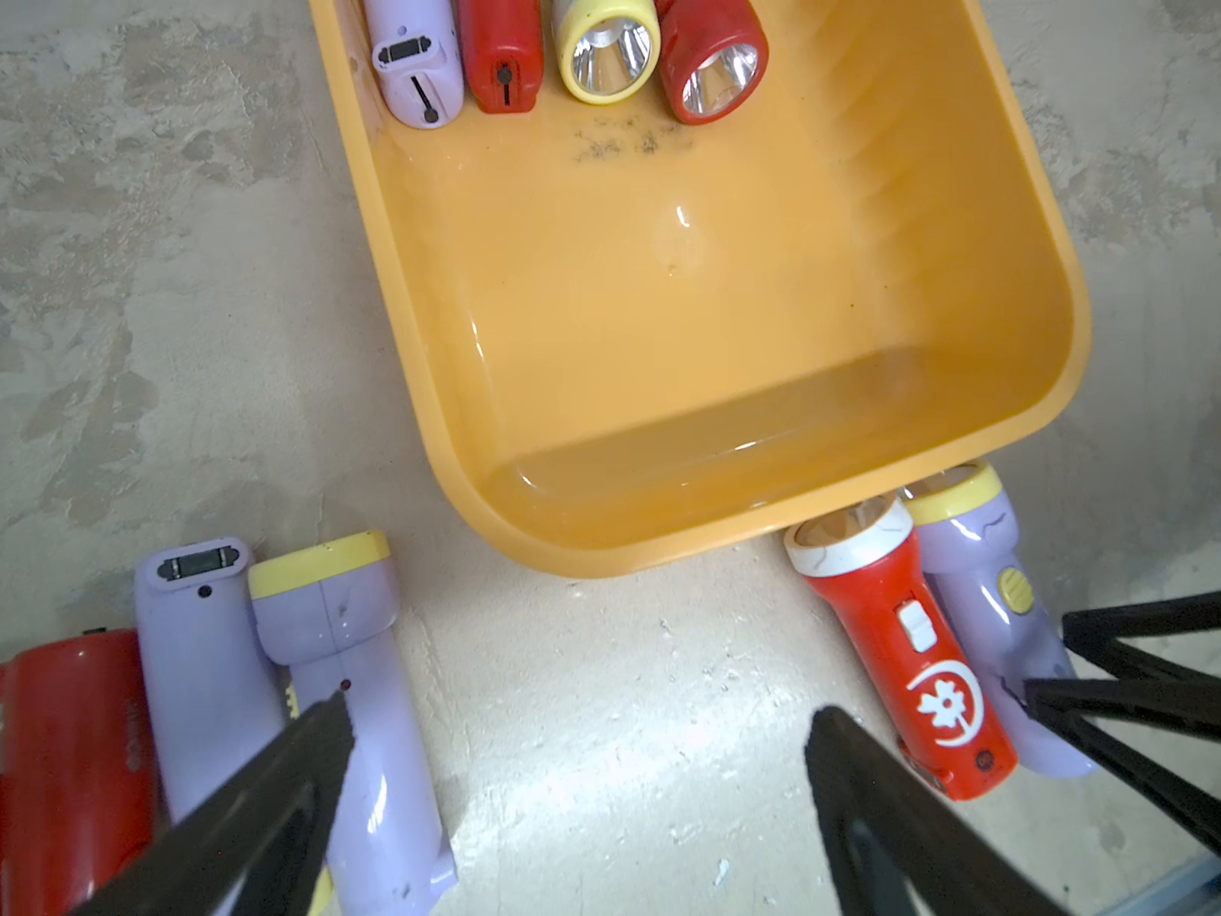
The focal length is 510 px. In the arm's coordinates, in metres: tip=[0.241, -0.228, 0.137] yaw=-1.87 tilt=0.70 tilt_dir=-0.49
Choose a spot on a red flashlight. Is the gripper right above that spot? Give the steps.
Red flashlight: pixel (715, 46)
Where the gripper would land: (541, 643)
Offset right in the picture ≈ 0.068 m
Offset up in the picture ≈ 0.232 m
Picture right, in the arm's axes = (cos(yaw), sin(yaw)) = (cos(-1.87), sin(-1.87)) = (-0.295, -0.956)
Picture up, in the arm's axes = (-sin(yaw), cos(yaw)) = (0.956, -0.295)
Move = offset right · picture right + offset up · picture up = 0.068 · (-0.295, -0.956) + 0.232 · (0.956, -0.295) = (0.202, -0.133) m
Goal = tip + move = (0.241, -0.228) + (0.202, -0.133) = (0.443, -0.361) m
Length of the move = √(0.202² + (-0.133)²) = 0.242 m
Lined up (within 0.02 m)? 0.242 ≥ 0.02, so no
